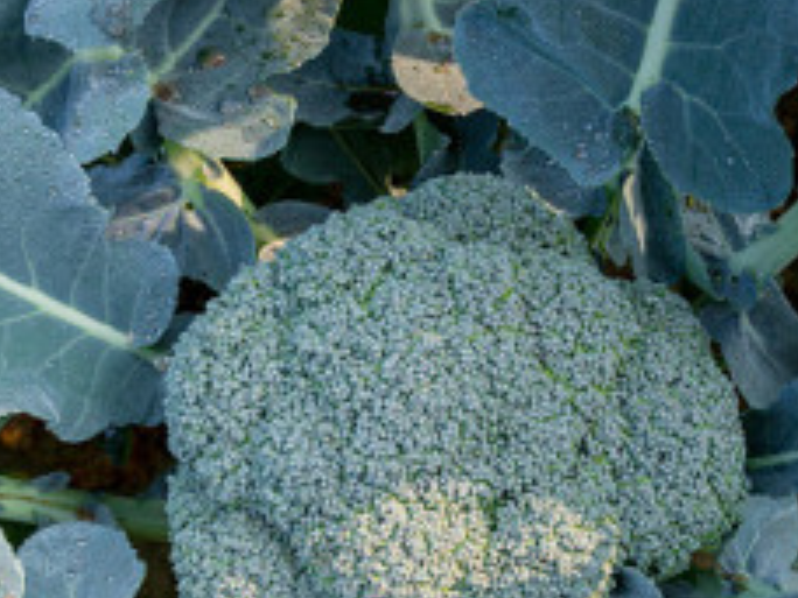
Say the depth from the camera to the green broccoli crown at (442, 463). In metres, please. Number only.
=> 0.407
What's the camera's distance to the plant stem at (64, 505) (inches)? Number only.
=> 19.2
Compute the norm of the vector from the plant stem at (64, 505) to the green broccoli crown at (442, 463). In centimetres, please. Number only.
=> 14.5
